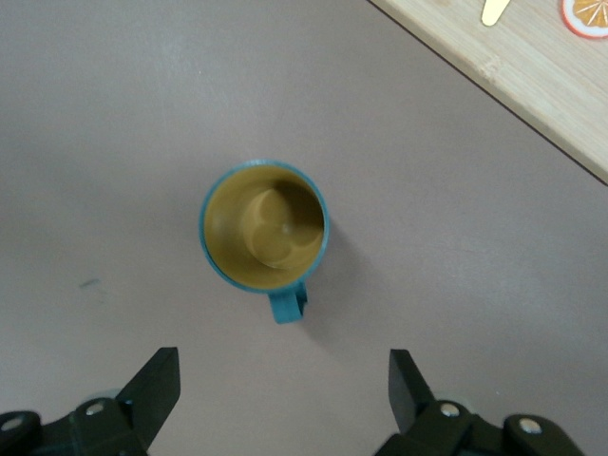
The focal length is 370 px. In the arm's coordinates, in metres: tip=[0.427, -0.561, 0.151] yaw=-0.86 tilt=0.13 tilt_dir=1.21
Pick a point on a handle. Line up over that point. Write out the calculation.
Handle: at (288, 303)
Spot straight below the gripper: (307, 308)
Gap right in the image ≈ -0.008 m
Gap up in the image ≈ 0.017 m
Image right, in the arm's axes = (cos(yaw), sin(yaw)) = (cos(-0.86), sin(-0.86)) = (0.652, -0.758)
Image up, in the arm's axes = (-sin(yaw), cos(yaw)) = (0.758, 0.652)
Move = gap right × image right + gap up × image up = -0.008 × (0.652, -0.758) + 0.017 × (0.758, 0.652) = (0.008, 0.017) m
Target = tip + move = (0.427, -0.561) + (0.008, 0.017) = (0.435, -0.544) m
Distance to move = √(0.008² + 0.017²) = 0.019 m
Lined up already (within 0.02 m)? 0.019 < 0.02, so yes
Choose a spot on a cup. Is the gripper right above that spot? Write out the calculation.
Cup: at (264, 218)
Spot straight below the gripper: (307, 308)
Gap right in the image ≈ -0.036 m
Gap up in the image ≈ 0.080 m
Image right, in the arm's axes = (cos(yaw), sin(yaw)) = (cos(-0.86), sin(-0.86)) = (0.652, -0.758)
Image up, in the arm's axes = (-sin(yaw), cos(yaw)) = (0.758, 0.652)
Move = gap right × image right + gap up × image up = -0.036 × (0.652, -0.758) + 0.080 × (0.758, 0.652) = (0.037, 0.079) m
Target = tip + move = (0.427, -0.561) + (0.037, 0.079) = (0.464, -0.482) m
Distance to move = √(0.037² + 0.079²) = 0.087 m
Lined up (within 0.02 m)? 0.087 ≥ 0.02, so no
